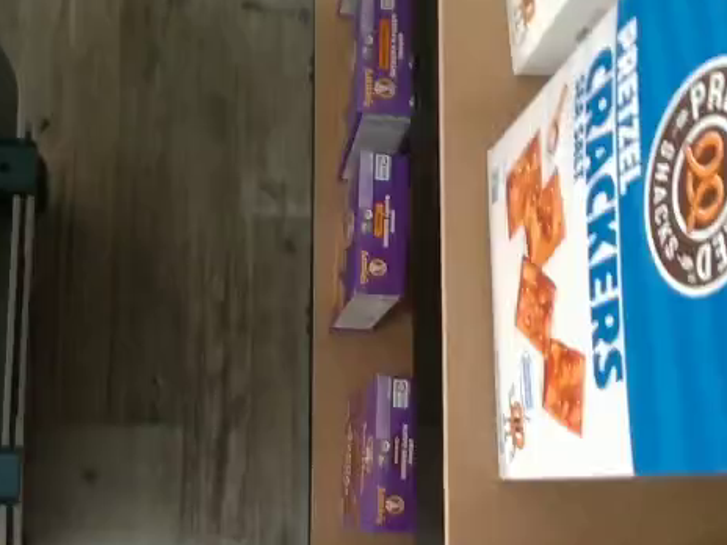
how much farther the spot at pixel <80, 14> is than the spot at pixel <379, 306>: 26.8 centimeters
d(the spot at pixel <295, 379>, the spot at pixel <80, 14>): 50.1 centimeters
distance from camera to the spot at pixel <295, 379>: 109.0 centimeters
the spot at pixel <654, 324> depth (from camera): 23.9 centimeters
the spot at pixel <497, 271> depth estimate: 37.8 centimeters
